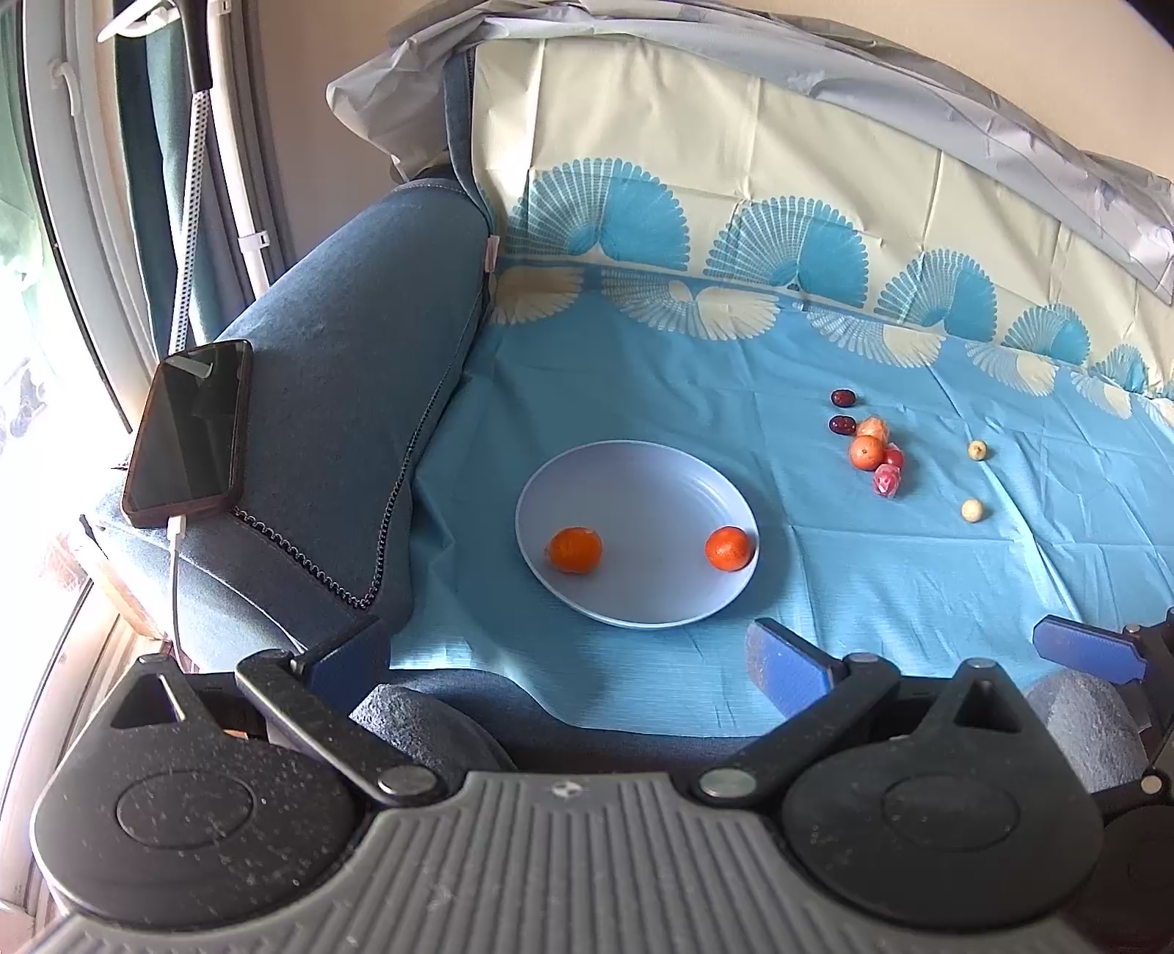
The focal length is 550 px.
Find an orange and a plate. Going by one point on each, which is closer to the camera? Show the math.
Orange: pixel (577, 548), depth ≈ 40.4 cm
Plate: pixel (654, 501), depth ≈ 47.1 cm
Comparison: 40.4 < 47.1
Answer: orange
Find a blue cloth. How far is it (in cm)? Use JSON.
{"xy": [902, 581], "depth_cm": 42.0}
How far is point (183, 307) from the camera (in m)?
0.588
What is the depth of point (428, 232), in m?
0.578
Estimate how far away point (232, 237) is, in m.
0.743
